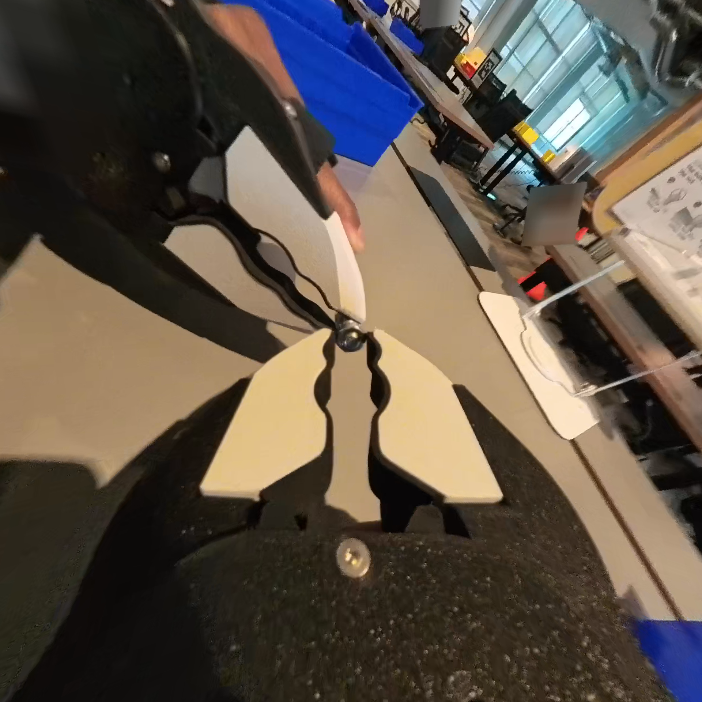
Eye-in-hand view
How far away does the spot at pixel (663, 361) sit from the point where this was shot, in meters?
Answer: 1.435 m
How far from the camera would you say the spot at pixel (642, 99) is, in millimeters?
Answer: 4843 mm
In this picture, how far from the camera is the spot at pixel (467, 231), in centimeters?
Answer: 56.7 cm
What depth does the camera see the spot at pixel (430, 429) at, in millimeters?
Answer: 76 mm
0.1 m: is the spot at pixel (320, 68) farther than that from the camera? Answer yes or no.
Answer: Yes
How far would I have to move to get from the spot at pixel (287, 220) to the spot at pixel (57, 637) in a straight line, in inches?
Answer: 6.7 in
